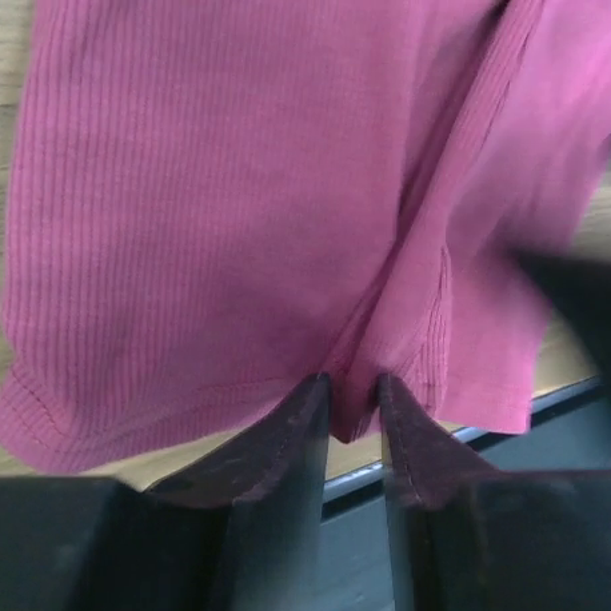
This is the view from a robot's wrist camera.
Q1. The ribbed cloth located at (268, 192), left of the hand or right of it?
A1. Left for the ribbed cloth.

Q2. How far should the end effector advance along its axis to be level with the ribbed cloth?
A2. Around 2.2 cm to go.

